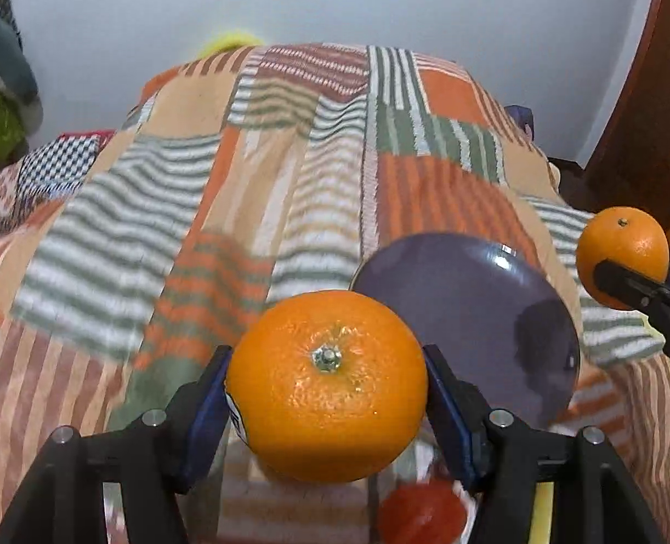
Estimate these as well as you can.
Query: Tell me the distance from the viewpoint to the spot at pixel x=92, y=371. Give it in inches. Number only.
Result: 7.4
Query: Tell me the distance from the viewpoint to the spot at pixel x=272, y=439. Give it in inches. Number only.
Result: 3.1
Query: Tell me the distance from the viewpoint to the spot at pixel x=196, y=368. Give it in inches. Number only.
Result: 7.0
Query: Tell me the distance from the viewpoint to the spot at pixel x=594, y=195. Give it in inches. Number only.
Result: 66.0
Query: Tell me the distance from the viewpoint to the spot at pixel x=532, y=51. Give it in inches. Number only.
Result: 45.3
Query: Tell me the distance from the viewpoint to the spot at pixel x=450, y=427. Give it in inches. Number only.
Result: 3.1
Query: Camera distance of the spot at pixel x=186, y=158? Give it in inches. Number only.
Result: 13.7
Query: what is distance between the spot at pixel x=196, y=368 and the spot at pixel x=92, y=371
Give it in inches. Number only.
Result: 3.7
